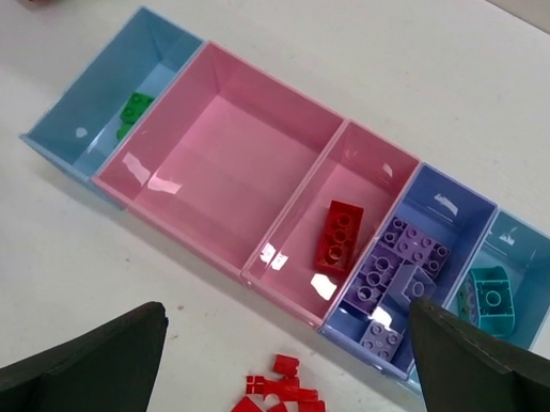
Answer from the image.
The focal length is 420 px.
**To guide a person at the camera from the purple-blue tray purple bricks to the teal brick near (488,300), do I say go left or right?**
right

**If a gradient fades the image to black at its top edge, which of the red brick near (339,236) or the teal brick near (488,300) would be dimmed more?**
the red brick

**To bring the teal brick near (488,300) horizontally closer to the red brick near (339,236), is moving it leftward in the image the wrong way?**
no

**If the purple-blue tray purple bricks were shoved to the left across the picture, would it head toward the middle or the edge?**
the middle

